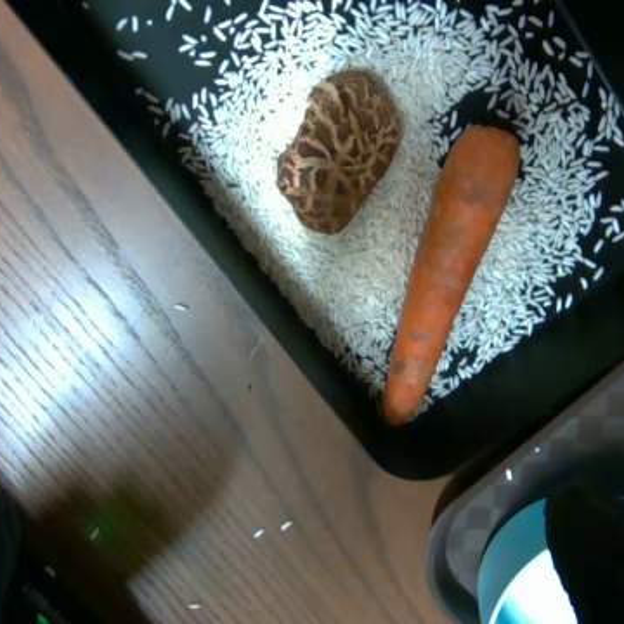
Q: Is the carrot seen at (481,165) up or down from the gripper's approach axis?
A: Up.
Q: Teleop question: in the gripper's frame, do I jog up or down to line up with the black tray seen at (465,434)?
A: Down.
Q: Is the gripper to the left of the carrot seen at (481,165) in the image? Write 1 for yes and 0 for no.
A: 1
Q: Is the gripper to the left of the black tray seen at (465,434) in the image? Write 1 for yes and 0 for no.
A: 1
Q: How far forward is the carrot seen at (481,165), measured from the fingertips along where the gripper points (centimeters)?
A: Approx. 15.3 centimeters.
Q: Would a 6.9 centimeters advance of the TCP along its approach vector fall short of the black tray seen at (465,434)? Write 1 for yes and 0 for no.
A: 1
